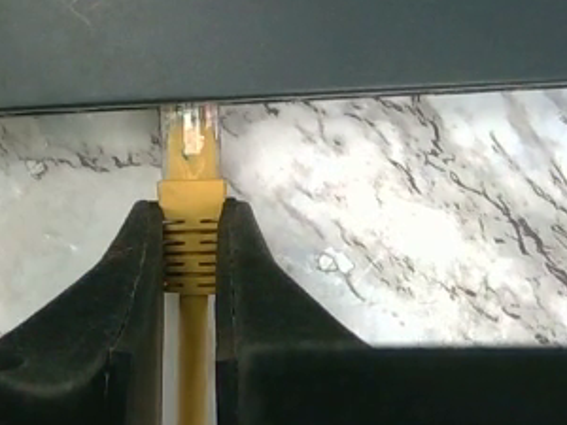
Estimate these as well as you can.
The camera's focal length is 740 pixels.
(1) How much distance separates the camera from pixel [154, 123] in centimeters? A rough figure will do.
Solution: Close to 16 cm.
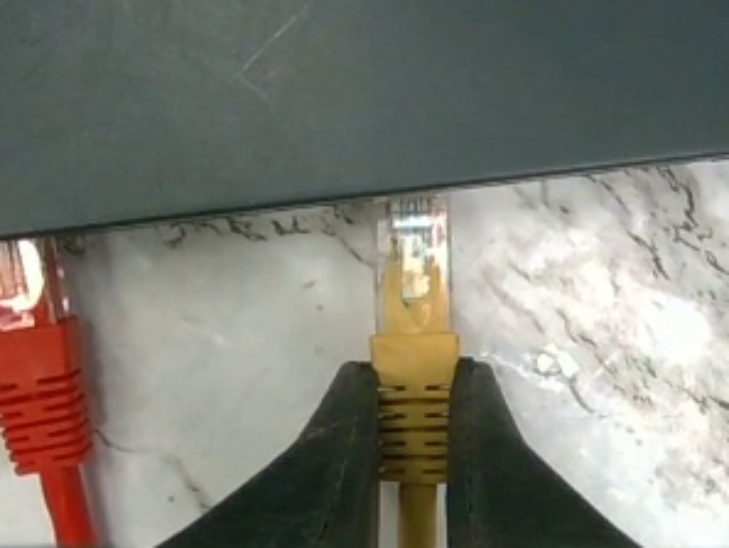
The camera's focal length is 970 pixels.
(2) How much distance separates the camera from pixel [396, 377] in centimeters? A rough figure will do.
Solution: Close to 14 cm.
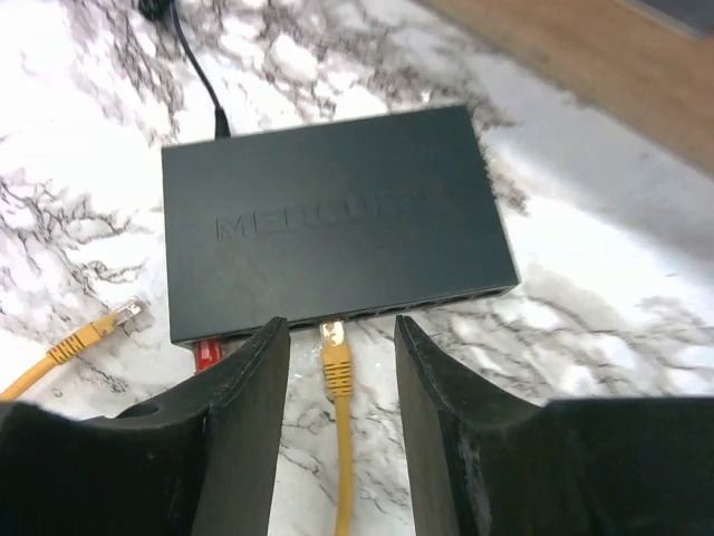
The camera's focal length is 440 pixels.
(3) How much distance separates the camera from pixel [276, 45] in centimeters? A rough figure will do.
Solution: Close to 27 cm.
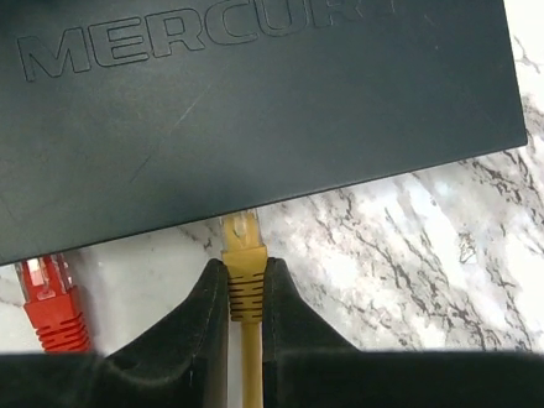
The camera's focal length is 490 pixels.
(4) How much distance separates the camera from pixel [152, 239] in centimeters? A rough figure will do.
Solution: Close to 15 cm.
